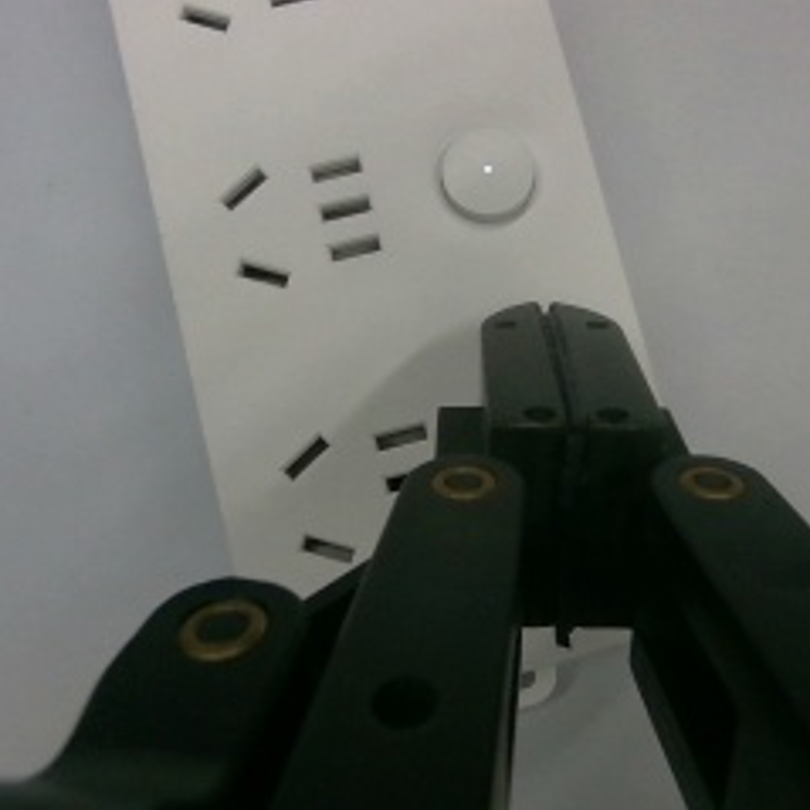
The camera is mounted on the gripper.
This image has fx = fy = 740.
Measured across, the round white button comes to 1.5 cm.
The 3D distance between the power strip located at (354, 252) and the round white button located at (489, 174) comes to 2.5 cm.
